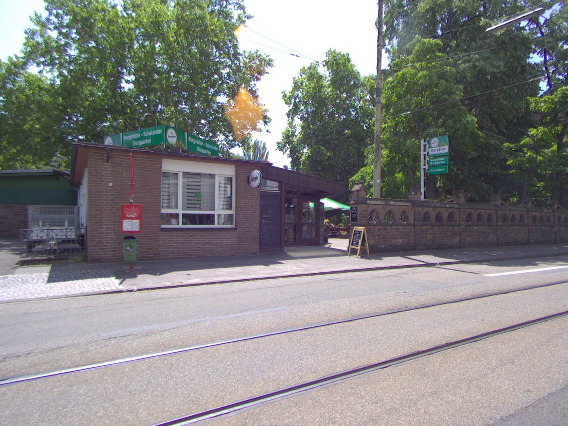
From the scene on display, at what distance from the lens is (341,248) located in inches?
580

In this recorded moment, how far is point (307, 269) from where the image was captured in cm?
990

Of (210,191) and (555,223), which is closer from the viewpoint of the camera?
(210,191)

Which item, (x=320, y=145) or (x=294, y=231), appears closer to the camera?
(x=294, y=231)

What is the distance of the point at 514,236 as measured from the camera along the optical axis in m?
21.4

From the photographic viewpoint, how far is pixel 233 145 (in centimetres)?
3017

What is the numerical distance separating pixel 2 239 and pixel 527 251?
2481cm

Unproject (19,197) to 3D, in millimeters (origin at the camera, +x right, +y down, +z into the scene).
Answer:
(-15895, -890, 20390)

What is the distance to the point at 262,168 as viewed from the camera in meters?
13.7

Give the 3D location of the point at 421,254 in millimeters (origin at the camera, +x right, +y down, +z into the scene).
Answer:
(5413, 1576, 14041)

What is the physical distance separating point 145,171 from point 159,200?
1125 millimetres

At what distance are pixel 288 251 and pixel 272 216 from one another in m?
1.60

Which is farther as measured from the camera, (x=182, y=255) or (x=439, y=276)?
(x=182, y=255)

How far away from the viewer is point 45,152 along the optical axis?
2091 cm

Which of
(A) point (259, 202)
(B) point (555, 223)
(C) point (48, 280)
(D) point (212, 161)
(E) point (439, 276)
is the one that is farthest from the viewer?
(B) point (555, 223)

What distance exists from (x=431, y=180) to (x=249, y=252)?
1868cm

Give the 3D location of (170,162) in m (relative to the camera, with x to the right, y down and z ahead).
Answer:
(-3.82, -1.65, 11.65)

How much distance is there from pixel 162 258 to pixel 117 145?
3.61m

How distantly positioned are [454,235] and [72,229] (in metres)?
17.1

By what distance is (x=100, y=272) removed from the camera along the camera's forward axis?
8.65 metres

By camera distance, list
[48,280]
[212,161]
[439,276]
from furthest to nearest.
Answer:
[212,161] → [439,276] → [48,280]

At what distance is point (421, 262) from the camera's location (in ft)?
41.5

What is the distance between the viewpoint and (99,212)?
10335 mm
